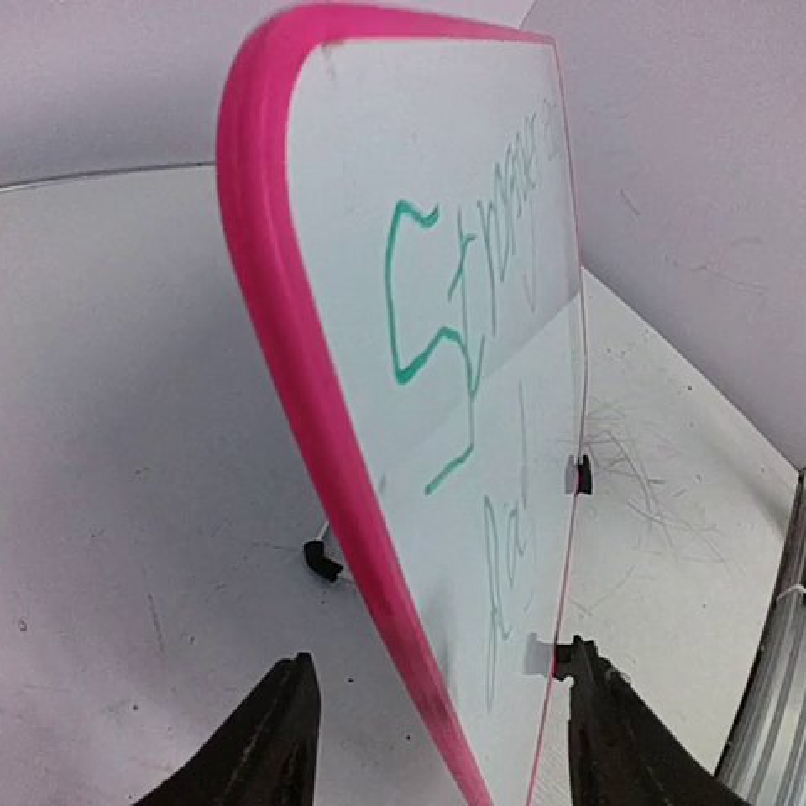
> which vertical way in the frame should the gripper move to stay clear of the board at [393, 167]?
Down
> Would the fingertips undershoot the board at [393, 167] if the gripper advanced 5 centimetres? True or false?
False
